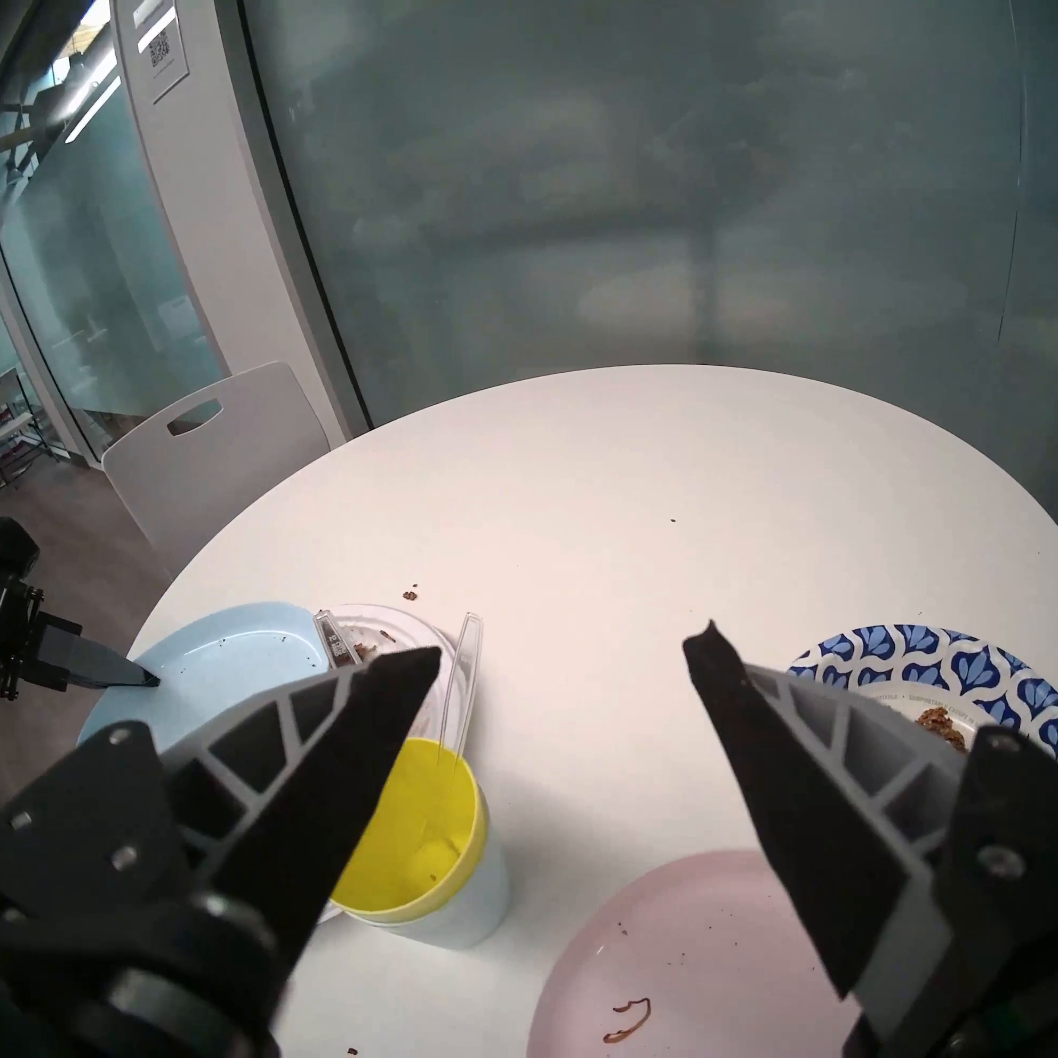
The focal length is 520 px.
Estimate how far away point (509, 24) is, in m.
0.698
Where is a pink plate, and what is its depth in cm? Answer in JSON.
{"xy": [703, 938], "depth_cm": 21.8}
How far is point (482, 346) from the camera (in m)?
1.098
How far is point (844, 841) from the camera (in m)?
0.065
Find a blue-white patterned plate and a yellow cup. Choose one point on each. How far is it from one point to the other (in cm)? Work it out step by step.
Blue-white patterned plate: pixel (906, 666), depth: about 29.0 cm
Yellow cup: pixel (409, 883), depth: about 22.8 cm
Gap across the image: about 29.4 cm
Depth gap = 29.0 - 22.8 = 6.2 cm
Straight-line distance = sqrt(gap across the image^2 + depth gap^2) = sqrt(29.4^2 + 6.2^2) = 30.0 cm
